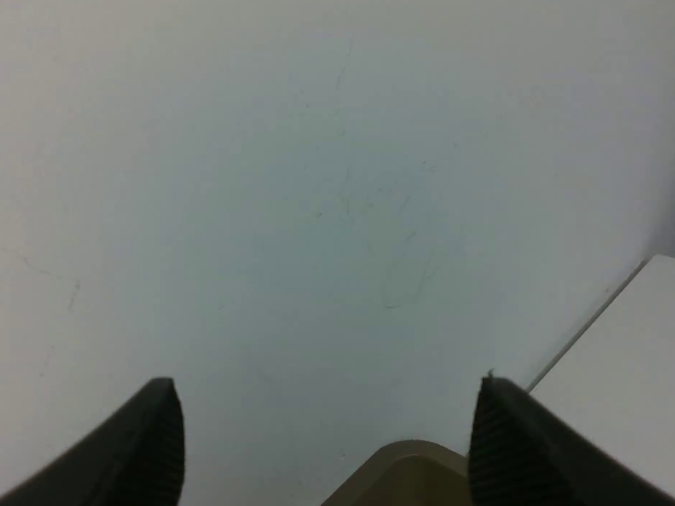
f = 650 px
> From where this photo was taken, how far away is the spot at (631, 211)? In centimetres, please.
67.6 cm
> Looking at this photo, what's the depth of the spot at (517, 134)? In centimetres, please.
44.8 cm
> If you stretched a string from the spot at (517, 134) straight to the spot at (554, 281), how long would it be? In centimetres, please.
18.0 cm
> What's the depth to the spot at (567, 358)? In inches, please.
25.5 in
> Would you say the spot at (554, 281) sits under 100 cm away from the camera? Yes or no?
yes
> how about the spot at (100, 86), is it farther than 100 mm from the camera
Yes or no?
yes
